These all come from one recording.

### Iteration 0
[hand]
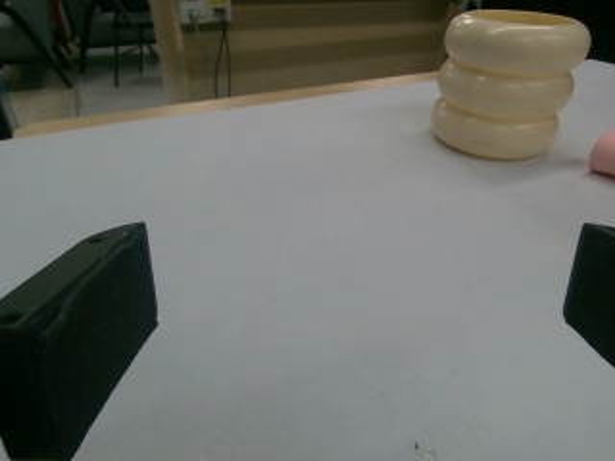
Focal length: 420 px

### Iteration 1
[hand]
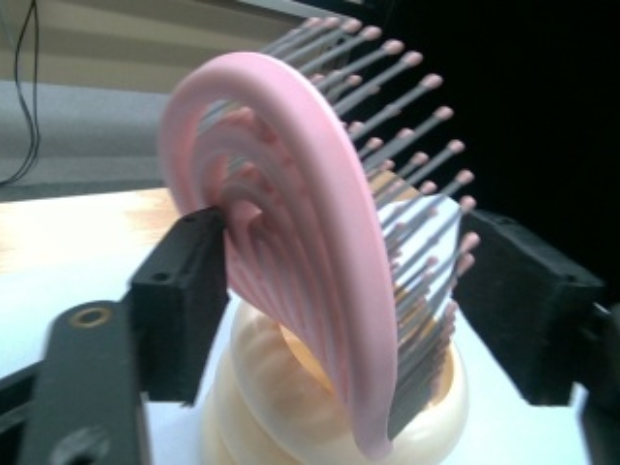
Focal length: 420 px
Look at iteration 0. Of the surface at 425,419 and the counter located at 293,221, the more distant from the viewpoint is the counter located at 293,221.
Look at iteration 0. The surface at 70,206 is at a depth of 274 millimeters.
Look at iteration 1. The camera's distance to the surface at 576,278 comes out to 73 millimeters.
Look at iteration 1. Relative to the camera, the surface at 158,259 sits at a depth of 79 millimeters.
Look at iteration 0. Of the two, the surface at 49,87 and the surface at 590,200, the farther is the surface at 49,87.
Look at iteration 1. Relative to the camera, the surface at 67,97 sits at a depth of 1902 millimeters.
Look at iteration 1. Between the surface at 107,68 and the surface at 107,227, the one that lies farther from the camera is the surface at 107,68.
